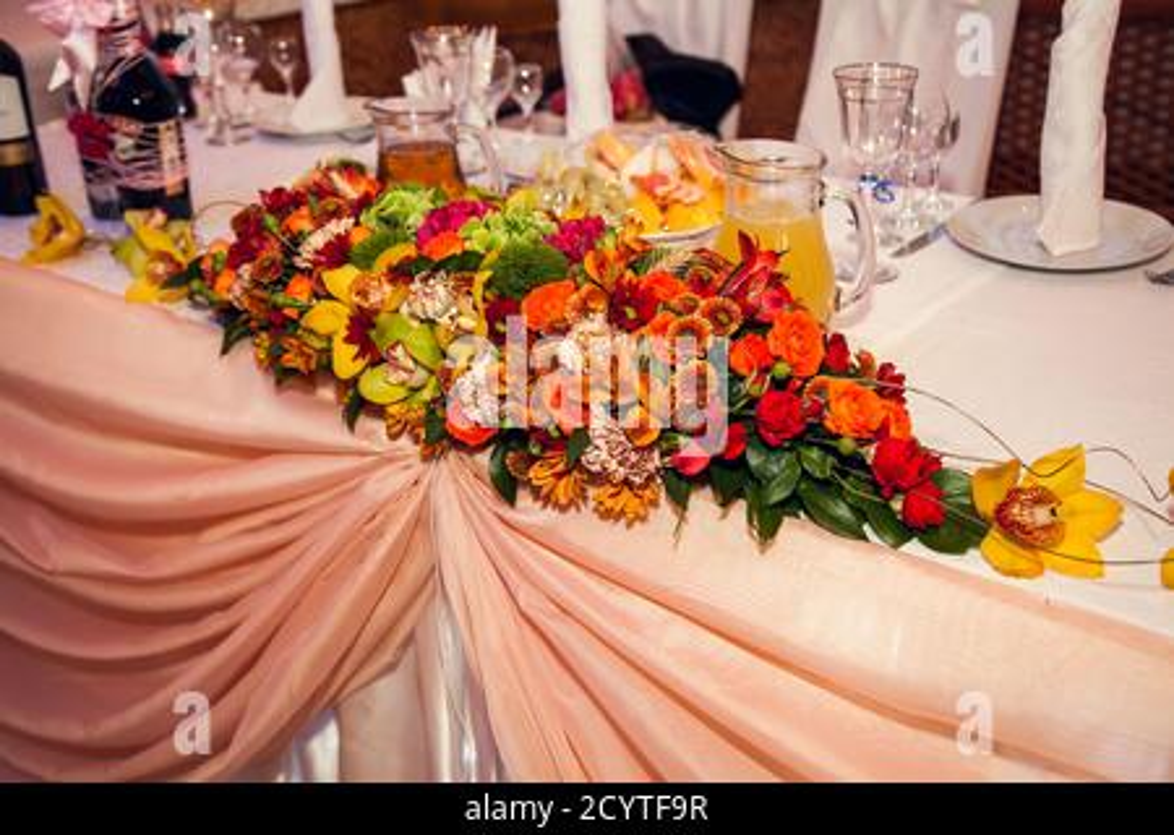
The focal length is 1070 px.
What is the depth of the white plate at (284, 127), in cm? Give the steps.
Edge pixels: (256, 117), (371, 119)
Real span ≈ 17.5 cm
Span in pixels = √((371 - 256)² + (119 - 117)²) = 115 px
Distance from the camera = focal length · real span / span in pixels = 1070 · 17.5 / 115 = 162.8 cm
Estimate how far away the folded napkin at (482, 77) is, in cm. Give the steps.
Edge pixels: (484, 26), (476, 126)
Real span ≈ 13.4 cm
Span in pixels = √((484 - 476)² + (126 - 26)²) = 100 px
Distance from the camera = focal length · real span / span in pixels = 1070 · 13.4 / 100 = 143.4 cm
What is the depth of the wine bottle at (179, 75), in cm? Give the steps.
Edge pixels: (176, 30), (185, 117)
Real span ≈ 13.9 cm
Span in pixels = √((185 - 176)² + (117 - 30)²) = 87 px
Distance from the camera = focal length · real span / span in pixels = 1070 · 13.9 / 87 = 171.0 cm
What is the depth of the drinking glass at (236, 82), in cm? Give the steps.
Edge pixels: (237, 22), (235, 142)
Real span ≈ 18.8 cm
Span in pixels = √((237 - 235)² + (142 - 22)²) = 120 px
Distance from the camera = focal length · real span / span in pixels = 1070 · 18.8 / 120 = 167.6 cm
